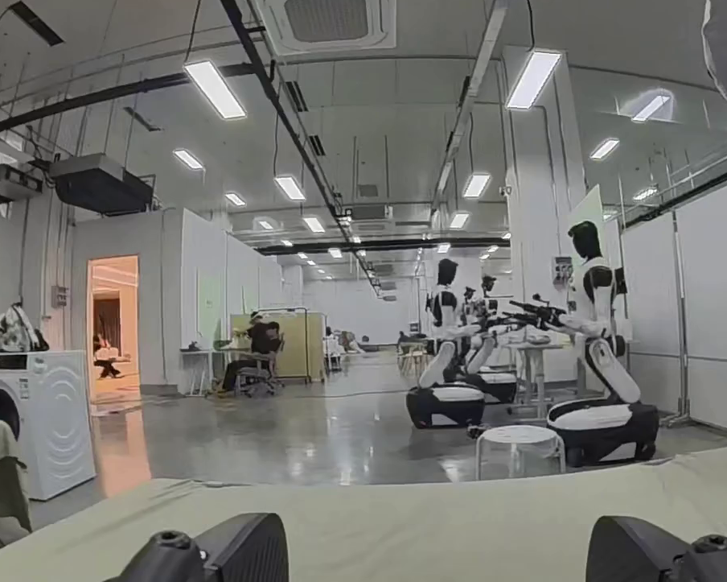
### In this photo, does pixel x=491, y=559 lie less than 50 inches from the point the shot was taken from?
yes

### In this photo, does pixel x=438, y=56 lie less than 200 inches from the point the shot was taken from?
no

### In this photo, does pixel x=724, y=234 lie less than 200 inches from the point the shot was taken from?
yes

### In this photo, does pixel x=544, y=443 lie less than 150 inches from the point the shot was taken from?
yes

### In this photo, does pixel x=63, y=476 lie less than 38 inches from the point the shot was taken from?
no

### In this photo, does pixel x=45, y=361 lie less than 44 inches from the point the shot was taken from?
no

